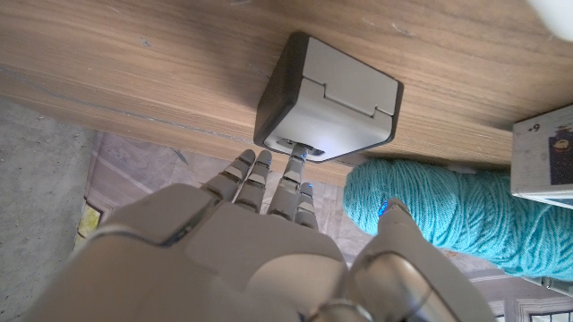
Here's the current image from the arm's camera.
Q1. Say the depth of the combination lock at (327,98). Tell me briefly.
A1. 115 mm, roughly.

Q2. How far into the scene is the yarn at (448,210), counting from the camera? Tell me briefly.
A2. 239 mm, roughly.

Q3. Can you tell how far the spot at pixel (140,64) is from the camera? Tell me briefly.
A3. 192 mm from the camera.

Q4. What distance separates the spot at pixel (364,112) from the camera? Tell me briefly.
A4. The camera is 121 mm from the spot at pixel (364,112).

